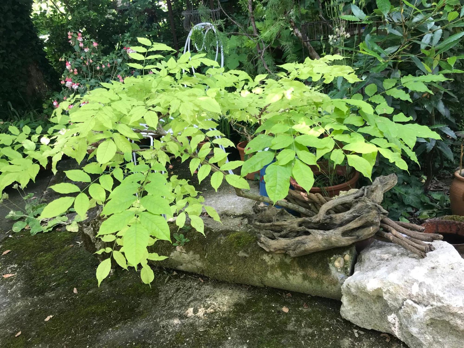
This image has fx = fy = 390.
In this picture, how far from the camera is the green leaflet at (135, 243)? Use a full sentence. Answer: The estimated depth of the green leaflet at (135, 243) from the camera is 3 ft.
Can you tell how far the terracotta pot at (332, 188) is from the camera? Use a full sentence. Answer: The range from the camera to the terracotta pot at (332, 188) is 5 ft.
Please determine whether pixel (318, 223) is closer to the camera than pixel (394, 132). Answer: No
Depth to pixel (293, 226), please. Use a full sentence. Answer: Seen from the camera, pixel (293, 226) lies at a depth of 4 ft.
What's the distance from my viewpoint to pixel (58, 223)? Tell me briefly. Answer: The depth at pixel (58, 223) is 7 ft.
